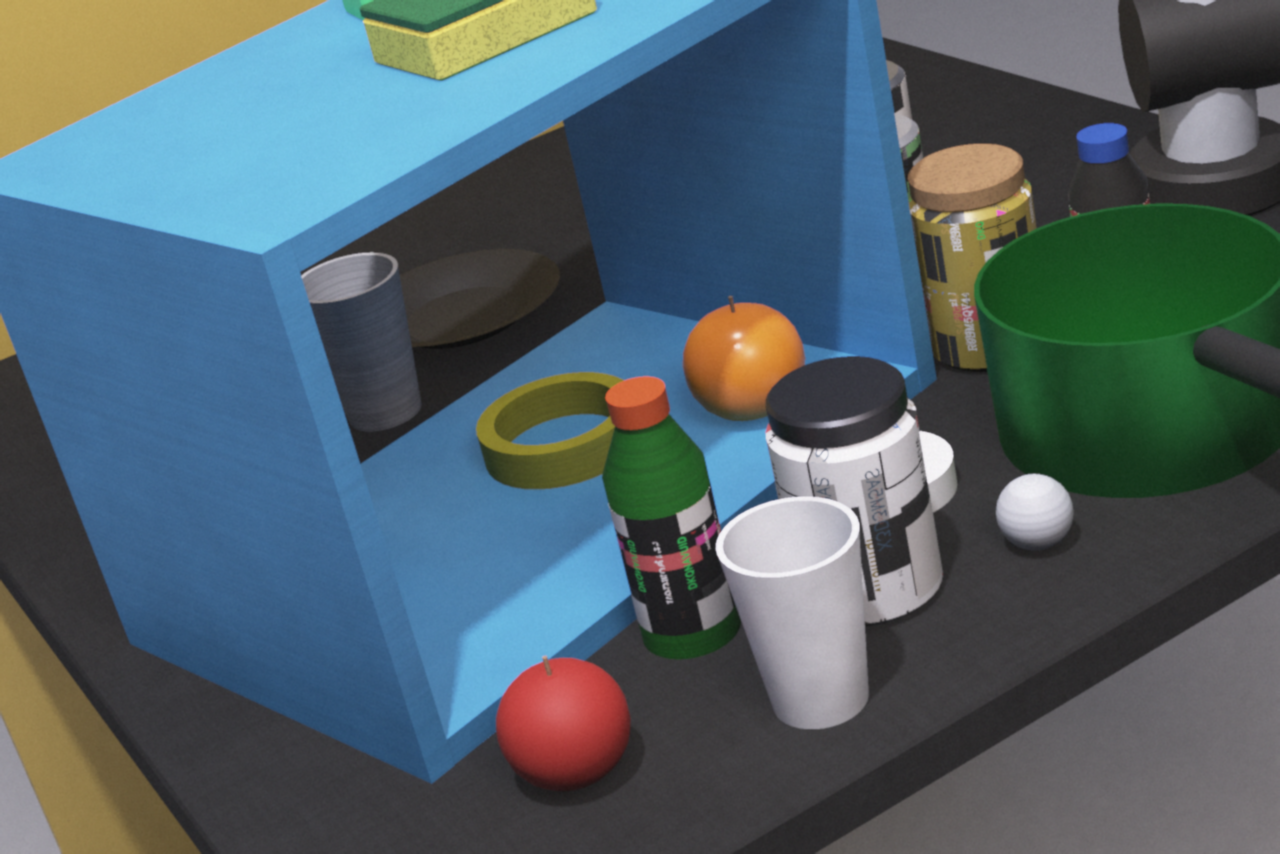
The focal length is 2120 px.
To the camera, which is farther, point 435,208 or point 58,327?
point 435,208

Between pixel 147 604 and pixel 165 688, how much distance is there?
4.8 cm

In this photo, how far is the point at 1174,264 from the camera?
123.5 cm

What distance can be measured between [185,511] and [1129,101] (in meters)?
2.804

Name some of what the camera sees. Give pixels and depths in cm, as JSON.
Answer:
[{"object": "bottle", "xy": [666, 525], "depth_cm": 105.4}]

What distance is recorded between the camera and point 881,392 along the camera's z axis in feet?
3.414

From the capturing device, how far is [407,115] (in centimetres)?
102.7

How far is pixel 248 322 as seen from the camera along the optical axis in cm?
94.4

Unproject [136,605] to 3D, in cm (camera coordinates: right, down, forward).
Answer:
(-28.2, 10.0, 118.7)

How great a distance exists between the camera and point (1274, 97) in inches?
137.63

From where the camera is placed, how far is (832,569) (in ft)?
3.184

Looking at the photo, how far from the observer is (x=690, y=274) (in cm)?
137.9

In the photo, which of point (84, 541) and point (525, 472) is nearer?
point (525, 472)

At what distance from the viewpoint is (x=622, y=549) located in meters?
1.078

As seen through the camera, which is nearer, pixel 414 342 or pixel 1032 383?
pixel 1032 383

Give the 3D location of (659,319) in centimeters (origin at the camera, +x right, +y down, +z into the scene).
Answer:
(1.3, -7.2, 141.1)

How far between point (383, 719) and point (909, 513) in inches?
11.04

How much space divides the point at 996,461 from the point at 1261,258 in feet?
0.608
